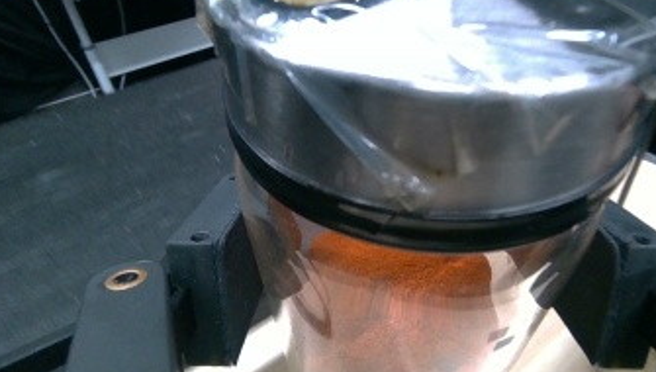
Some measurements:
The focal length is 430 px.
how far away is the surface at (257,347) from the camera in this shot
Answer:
In this image, the depth of the surface at (257,347) is roughly 37 centimetres.
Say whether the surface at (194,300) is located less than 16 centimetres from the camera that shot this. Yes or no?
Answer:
yes
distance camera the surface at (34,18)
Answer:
The surface at (34,18) appears at a camera distance of 173 centimetres.
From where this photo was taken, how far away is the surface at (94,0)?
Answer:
The camera sees the surface at (94,0) at a depth of 172 centimetres.
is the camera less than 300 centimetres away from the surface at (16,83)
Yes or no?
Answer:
yes
